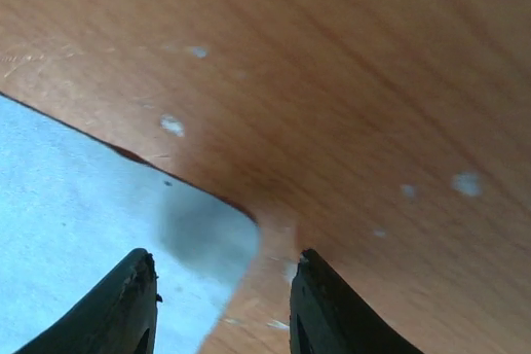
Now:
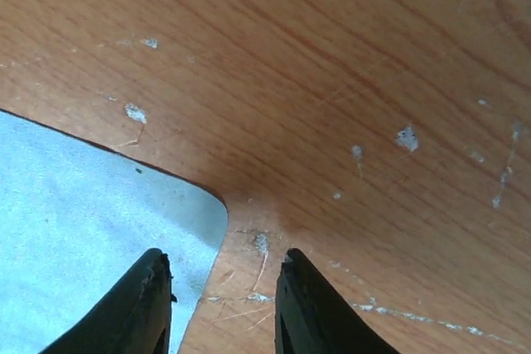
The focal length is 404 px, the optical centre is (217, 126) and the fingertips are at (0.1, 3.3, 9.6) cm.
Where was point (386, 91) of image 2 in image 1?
[451, 131]
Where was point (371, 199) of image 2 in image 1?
[416, 241]
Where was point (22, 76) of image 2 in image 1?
[50, 71]
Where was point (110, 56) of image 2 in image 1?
[151, 60]
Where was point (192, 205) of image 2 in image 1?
[222, 225]
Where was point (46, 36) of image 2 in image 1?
[82, 31]
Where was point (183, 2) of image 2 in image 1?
[239, 11]
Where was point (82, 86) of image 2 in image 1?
[116, 90]
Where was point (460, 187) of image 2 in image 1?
[516, 241]
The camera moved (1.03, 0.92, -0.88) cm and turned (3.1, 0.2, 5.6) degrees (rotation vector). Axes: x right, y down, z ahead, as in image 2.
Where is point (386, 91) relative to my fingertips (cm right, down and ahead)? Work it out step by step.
In image 1: (451, 131)
Lens distortion: small
Without the rotation = (451, 131) rotated by (-3.1, -0.2, -5.6) degrees = (450, 130)
Disparity in x = 450 - 386 = 64 px
Pixels from centre = 450 - 217 = 233 px
Depth = (focal length · move right - pixels from centre · move ahead) / disparity = (404 · 1.03 - 233 · (-0.88)) / 64 = (416.12 - (-205.04)) / 64 = 621.16 / 64 = 9.7 cm
Right of the camera = (x - centre x) · depth / focal length = (386 - 217) · 9.7 / 404 = 4.1 cm
Down from the camera = (y - centre y) · depth / focal length = (91 - 126) · 9.7 / 404 = -0.8 cm
Offset = (right, down, depth) - fingertips = (4.1, -0.8, 9.7) - (0.1, 3.3, 9.6) = (4.0, -4.1, 0.1) cm
Would closing now pinch that exact spot? no
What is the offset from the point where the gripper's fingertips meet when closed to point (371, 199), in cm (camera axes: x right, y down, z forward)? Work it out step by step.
In image 1: (416, 241)
Lens distortion: small
Without the rotation = (416, 241) rotated by (-3.1, -0.2, -5.6) degrees = (429, 244)
Disparity in x = 429 - 371 = 58 px
Pixels from centre = 429 - 217 = 212 px
Depth = (focal length · move right - pixels from centre · move ahead) / disparity = (404 · 1.03 - 212 · (-0.88)) / 58 = (416.12 - (-186.56)) / 58 = 602.68 / 58 = 10.4 cm
Right of the camera = (x - centre x) · depth / focal length = (371 - 217) · 10.4 / 404 = 4.0 cm
Down from the camera = (y - centre y) · depth / focal length = (199 - 126) · 10.4 / 404 = 1.9 cm
Offset = (right, down, depth) - fingertips = (4.0, 1.9, 10.4) - (0.1, 3.3, 9.6) = (3.9, -1.4, 0.8) cm
Would closing now pinch that exact spot? maybe
